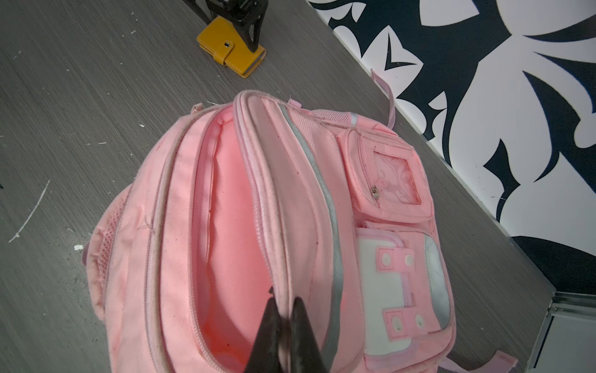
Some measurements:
[request] How far off is the yellow wallet at (214,40) from whoever took this picture in meters? Round it. Tell me briefly.
[reply] Around 0.36m.
[request] Which one's nearer, the grey table at (64,96) or the student bag at (180,232)? Answer in a sentence.
[reply] The student bag is nearer the lens.
[request] What's the depth of point (522,249) in this frame in meters? Round it. Tell me briefly.
[reply] Looks like 0.44m.
